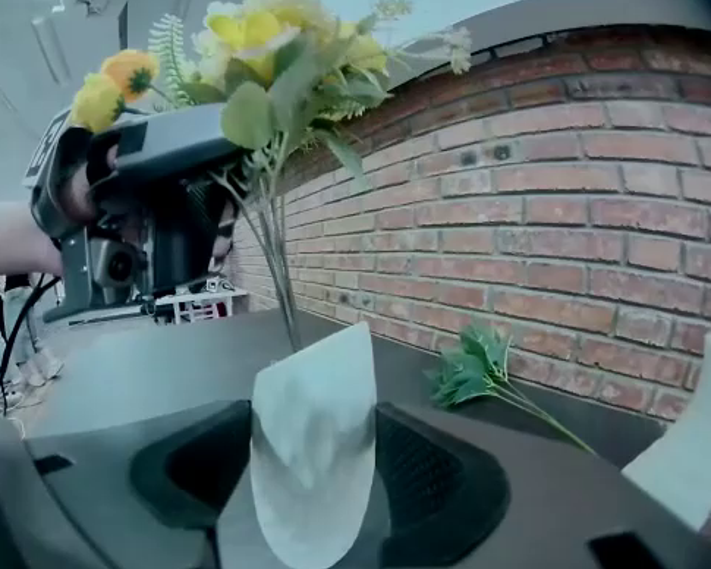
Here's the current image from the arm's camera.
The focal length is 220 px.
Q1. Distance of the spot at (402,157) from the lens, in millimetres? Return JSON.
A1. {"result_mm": 545}

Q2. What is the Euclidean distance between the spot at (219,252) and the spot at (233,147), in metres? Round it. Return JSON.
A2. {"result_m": 0.08}

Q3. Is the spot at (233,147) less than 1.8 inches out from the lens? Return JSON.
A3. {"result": false}

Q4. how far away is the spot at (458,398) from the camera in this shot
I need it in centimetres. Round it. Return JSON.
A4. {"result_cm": 32}

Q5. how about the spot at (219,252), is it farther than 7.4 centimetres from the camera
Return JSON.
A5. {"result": true}

